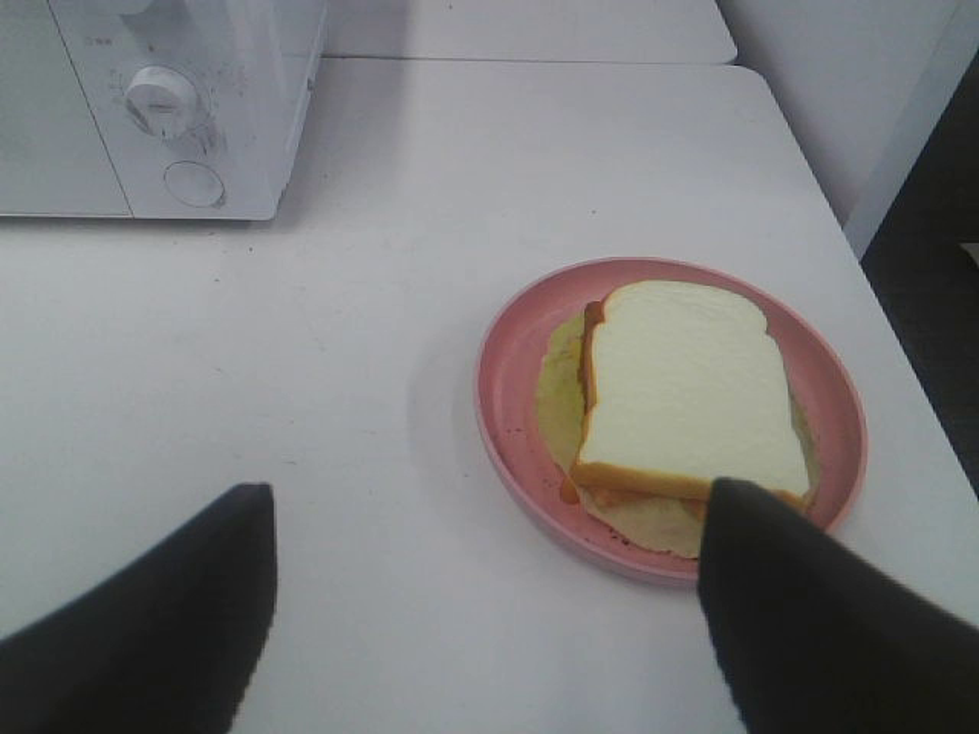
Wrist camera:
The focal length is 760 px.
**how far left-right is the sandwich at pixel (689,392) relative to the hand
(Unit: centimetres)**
Right: 10.5 centimetres

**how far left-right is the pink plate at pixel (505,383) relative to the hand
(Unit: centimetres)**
Right: 1.5 centimetres

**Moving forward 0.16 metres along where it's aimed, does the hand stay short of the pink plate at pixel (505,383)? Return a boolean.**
True

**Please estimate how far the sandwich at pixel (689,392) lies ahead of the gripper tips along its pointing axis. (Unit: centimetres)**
24.4 centimetres

